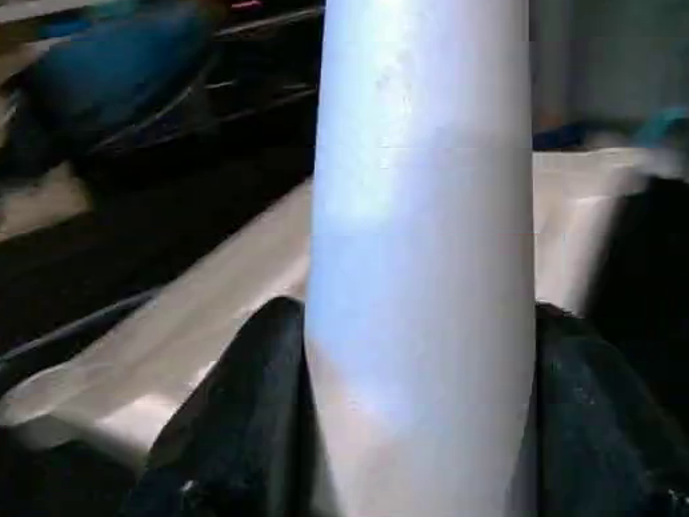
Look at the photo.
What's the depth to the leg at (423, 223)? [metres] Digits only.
0.086
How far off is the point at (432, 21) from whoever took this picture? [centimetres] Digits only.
9.2
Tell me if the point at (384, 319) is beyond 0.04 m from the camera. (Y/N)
Y
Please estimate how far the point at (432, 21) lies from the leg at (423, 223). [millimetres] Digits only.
36
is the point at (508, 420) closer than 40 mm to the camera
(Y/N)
N
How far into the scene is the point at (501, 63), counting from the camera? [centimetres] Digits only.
9.3
